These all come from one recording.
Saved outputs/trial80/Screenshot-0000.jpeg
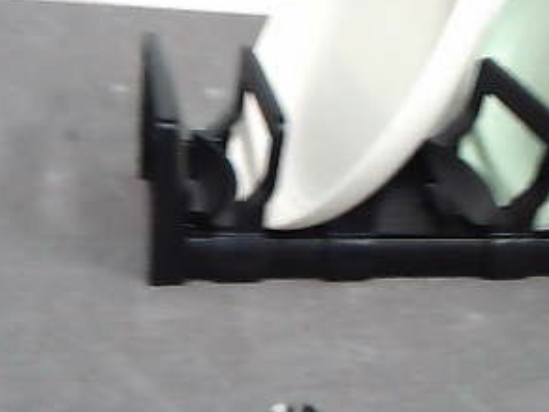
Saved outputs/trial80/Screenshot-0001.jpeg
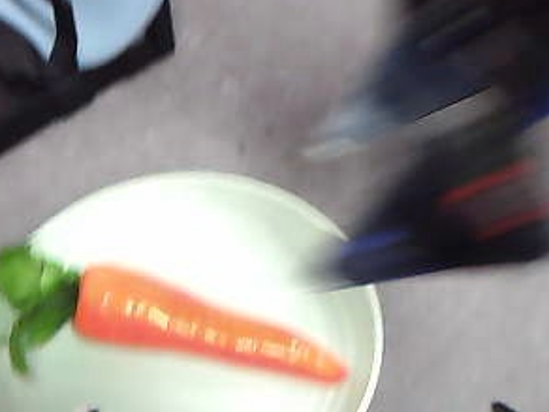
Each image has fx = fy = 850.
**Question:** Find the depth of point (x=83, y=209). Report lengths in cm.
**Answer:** 46.8 centimeters.

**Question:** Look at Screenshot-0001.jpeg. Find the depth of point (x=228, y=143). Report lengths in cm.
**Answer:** 53.3 centimeters.

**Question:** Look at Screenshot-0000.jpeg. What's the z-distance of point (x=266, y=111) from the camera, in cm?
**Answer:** 38.6 centimeters.

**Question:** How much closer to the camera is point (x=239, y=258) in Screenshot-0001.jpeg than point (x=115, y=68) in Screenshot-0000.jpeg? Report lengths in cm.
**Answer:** 13.0 centimeters.

